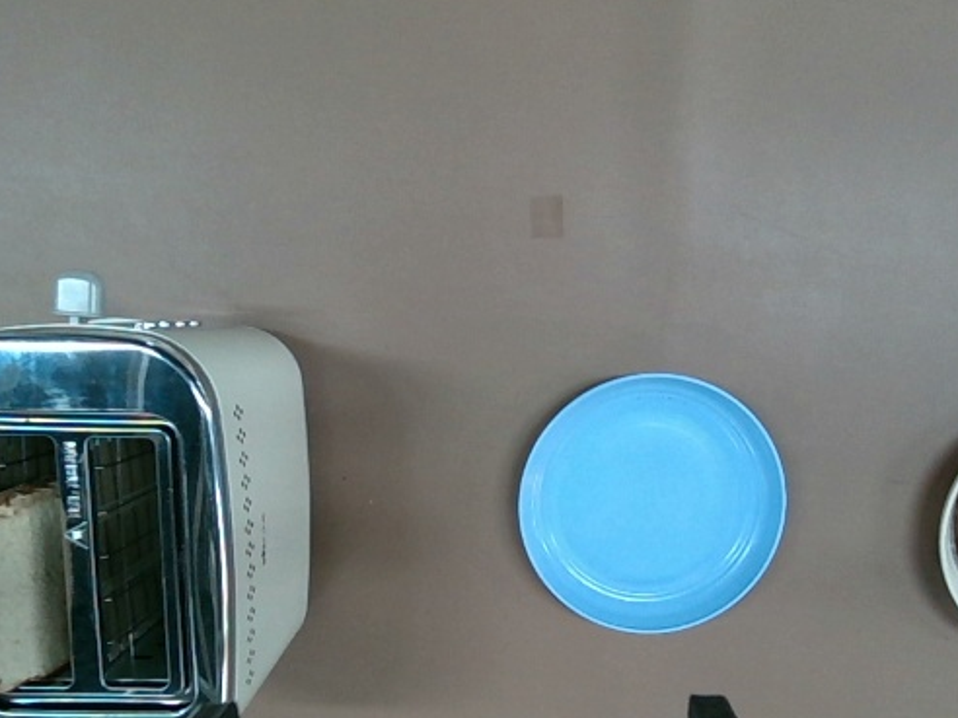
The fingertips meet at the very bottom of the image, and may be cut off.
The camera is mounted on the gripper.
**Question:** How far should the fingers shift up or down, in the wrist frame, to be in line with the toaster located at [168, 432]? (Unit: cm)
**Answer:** Move 4.2 centimeters up.

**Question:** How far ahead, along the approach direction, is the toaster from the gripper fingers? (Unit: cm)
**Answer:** About 22.5 centimeters.

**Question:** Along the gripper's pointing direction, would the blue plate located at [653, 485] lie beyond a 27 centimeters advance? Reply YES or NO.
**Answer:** YES.

